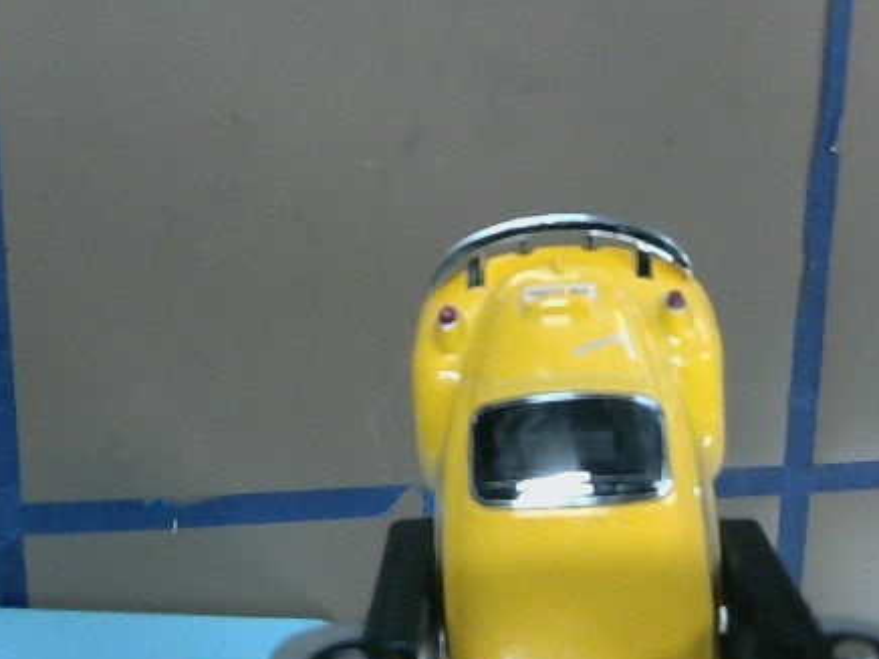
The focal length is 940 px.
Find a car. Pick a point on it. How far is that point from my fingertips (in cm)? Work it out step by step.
Where the fingertips would meet: pixel (573, 575), depth ≈ 16.0 cm
Car: pixel (569, 359), depth ≈ 12.9 cm
Forward = object depth - fingertip depth = 12.9 - 16.0 = -3.1 cm
Right of the fingertips ≈ -0.3 cm
Down from the fingertips ≈ -4.1 cm
Total distance = √(forward² + right² + down²) = √((-3.1)² + (-0.3)² + (-4.1)²) = 5.1 cm
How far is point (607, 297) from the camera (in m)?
0.14
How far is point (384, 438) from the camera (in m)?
0.28
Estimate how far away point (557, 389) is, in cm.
12.6
